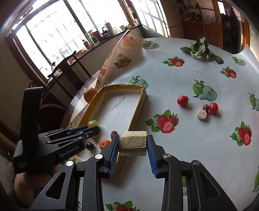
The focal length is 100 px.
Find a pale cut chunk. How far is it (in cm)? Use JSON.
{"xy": [133, 142], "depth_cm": 11.6}
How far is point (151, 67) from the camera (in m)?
0.39
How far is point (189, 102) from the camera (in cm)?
27.0
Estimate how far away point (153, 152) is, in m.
0.09
